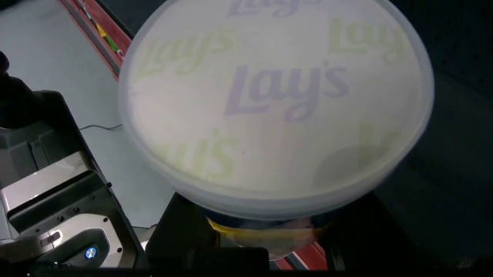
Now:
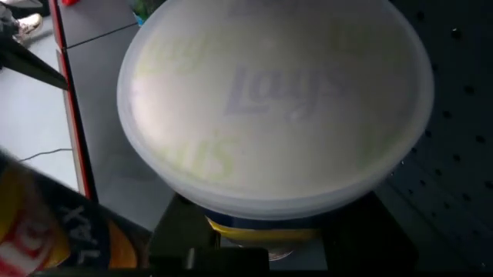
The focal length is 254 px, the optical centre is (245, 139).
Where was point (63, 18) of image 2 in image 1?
out of view
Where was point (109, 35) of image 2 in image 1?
out of view
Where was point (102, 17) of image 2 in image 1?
out of view
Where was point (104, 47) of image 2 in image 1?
out of view
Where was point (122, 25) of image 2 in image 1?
out of view
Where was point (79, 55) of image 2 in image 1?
out of view
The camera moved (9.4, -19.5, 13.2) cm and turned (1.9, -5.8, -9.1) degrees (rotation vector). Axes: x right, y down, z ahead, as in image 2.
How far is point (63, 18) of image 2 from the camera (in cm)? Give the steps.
Match in image 1: out of view, so can't triangulate
Estimated depth ~ 51.2 cm
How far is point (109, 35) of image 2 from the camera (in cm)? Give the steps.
Match in image 1: out of view, so can't triangulate
Estimated depth ~ 45.1 cm
